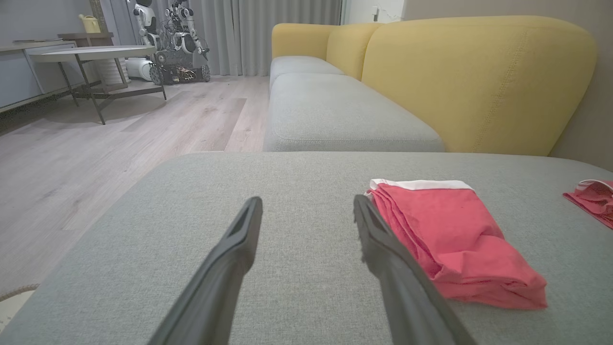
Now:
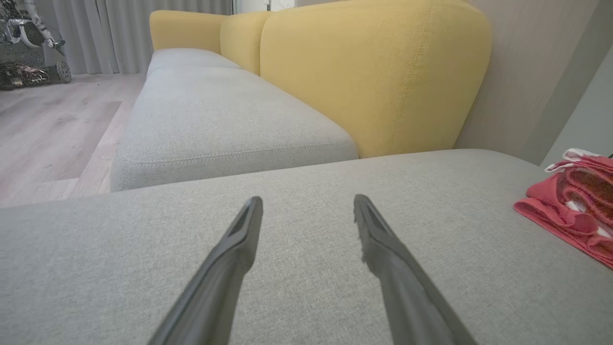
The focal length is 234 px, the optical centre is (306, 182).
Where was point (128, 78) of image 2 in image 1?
[249, 79]
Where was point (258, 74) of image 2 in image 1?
[360, 79]
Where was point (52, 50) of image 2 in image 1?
[199, 56]
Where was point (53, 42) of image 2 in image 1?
[202, 49]
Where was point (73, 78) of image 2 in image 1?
[211, 78]
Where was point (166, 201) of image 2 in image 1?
[316, 157]
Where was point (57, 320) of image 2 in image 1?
[285, 190]
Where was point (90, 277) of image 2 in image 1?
[293, 179]
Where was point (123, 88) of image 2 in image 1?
[246, 88]
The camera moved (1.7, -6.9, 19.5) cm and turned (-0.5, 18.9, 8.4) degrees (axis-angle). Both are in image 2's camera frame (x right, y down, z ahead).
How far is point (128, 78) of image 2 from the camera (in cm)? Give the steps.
In image 1: (249, 79)
Lens distortion: too large to triangulate
Depth: about 255.3 cm
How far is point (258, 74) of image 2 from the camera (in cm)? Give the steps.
In image 1: (360, 79)
Lens distortion: small
Without the rotation = (360, 79) rotated by (0.5, -18.9, -8.4) degrees = (266, 77)
Parallax in x = 266 - 258 = 8 px, too small to triangulate
Depth: about 144.5 cm
